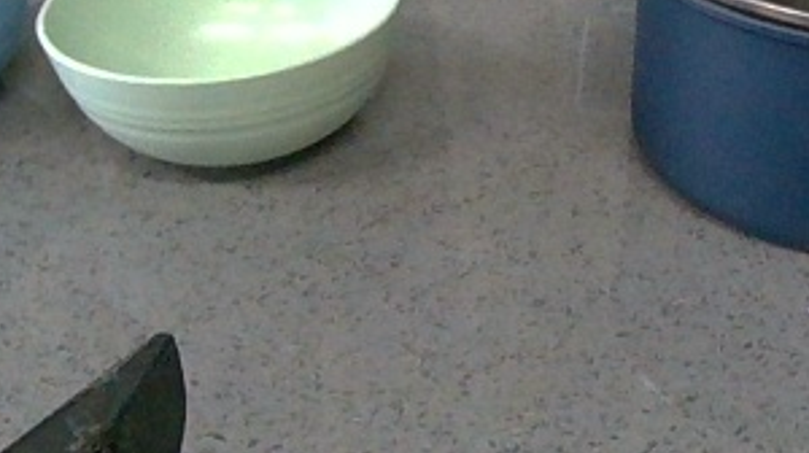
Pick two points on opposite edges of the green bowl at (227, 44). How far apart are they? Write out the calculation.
Actual size ≈ 12.5 cm
Edge pixels: (44, 48), (386, 48)
Apparent size = 386 - 44 = 342 px
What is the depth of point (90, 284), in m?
0.354
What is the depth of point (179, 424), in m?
0.100
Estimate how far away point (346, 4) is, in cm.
45.7
